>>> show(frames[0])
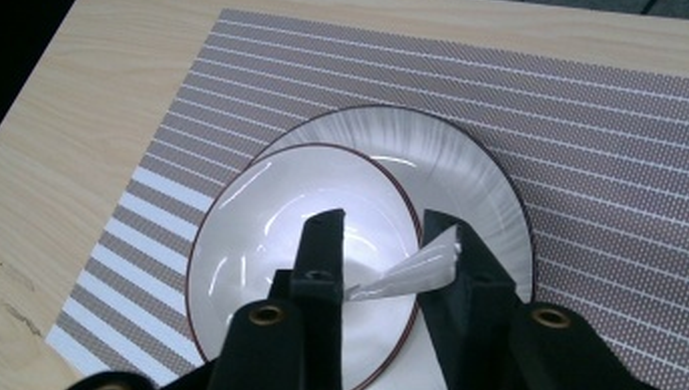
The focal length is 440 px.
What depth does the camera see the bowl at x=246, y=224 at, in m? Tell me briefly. Depth: 0.219 meters.
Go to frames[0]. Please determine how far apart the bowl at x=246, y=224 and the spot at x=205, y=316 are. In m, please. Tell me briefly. I get 0.048 meters.
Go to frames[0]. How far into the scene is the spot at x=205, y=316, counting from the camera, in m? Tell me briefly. The spot at x=205, y=316 sits about 0.201 meters away.
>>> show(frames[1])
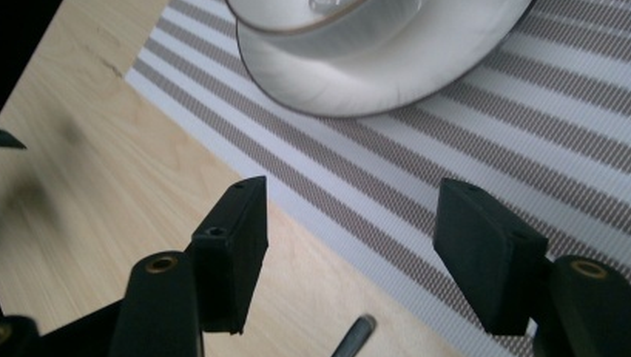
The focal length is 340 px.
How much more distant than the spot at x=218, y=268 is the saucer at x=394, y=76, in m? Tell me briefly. The saucer at x=394, y=76 sits 0.117 meters further back.
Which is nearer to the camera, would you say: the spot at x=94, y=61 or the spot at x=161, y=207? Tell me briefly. Should be the spot at x=161, y=207.
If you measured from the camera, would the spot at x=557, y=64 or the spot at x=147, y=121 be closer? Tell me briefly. The spot at x=557, y=64 is closer.
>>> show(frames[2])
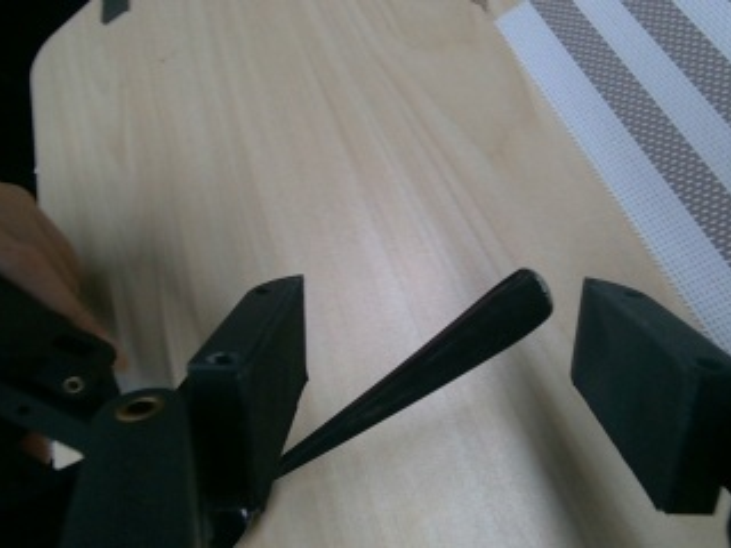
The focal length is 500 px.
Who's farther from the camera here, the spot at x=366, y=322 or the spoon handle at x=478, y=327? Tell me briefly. That's the spot at x=366, y=322.
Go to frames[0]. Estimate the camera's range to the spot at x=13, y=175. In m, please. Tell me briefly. Maybe 0.406 meters.
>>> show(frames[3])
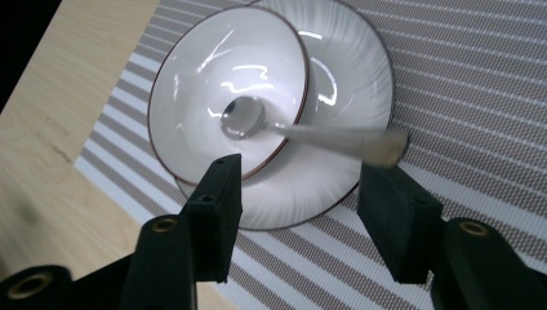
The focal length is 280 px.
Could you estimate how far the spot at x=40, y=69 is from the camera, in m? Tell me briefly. It's 0.406 meters away.
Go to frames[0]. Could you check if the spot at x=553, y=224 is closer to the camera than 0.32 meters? yep
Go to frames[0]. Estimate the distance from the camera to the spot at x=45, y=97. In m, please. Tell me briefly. 0.429 meters, roughly.
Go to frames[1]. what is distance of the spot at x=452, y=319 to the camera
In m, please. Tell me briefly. About 0.158 meters from the camera.
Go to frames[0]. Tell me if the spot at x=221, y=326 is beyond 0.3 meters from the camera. nope
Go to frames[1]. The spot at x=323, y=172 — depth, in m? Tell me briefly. 0.206 meters or so.
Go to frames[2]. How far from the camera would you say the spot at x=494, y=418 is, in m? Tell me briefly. Estimated at 0.150 meters.
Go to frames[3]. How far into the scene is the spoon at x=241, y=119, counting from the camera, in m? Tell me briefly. About 0.206 meters.
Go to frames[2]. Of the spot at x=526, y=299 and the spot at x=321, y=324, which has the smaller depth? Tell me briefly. Looks like the spot at x=526, y=299.
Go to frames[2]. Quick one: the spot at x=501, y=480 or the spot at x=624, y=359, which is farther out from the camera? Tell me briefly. The spot at x=501, y=480 is deeper.
